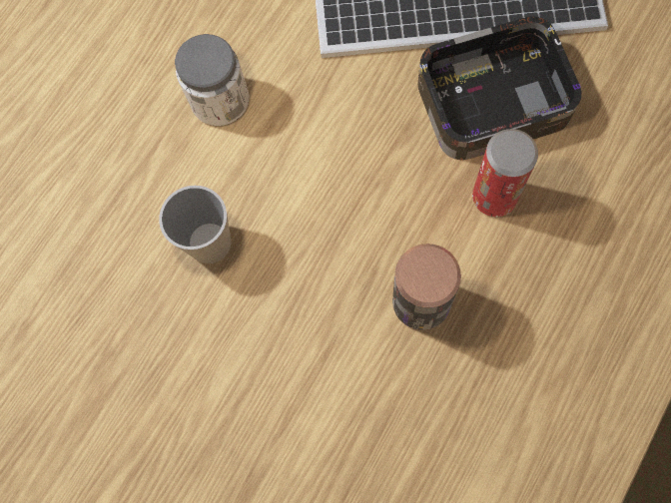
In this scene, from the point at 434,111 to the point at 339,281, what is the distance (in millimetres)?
227

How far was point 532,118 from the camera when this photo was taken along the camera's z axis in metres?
0.930

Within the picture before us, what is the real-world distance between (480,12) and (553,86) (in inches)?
5.10

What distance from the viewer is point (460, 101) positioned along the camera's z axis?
99.3 centimetres

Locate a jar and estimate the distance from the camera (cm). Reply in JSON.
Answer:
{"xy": [212, 79], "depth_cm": 90.8}

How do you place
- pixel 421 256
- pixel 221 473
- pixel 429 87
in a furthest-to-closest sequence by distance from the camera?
pixel 429 87 > pixel 221 473 > pixel 421 256

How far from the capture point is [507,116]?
3.230 ft

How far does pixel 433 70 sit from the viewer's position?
3.302 ft

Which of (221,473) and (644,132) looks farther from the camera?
(644,132)

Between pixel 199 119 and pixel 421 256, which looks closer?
pixel 421 256

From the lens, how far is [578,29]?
3.302ft

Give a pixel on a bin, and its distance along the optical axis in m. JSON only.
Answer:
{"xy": [497, 85], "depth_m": 0.997}

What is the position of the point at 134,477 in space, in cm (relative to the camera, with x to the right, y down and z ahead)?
(-21.6, 24.3, 88.6)

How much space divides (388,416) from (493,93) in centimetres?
41.0

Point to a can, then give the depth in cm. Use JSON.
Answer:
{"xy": [504, 172], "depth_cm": 82.6}

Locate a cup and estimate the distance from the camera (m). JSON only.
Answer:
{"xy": [197, 223], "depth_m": 0.951}

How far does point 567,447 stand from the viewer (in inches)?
34.38

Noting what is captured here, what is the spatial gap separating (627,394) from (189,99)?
23.39 inches

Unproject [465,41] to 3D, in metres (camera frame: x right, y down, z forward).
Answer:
(0.154, -0.248, 0.963)

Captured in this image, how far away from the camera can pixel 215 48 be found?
3.014 feet

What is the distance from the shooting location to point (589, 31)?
101.3 cm
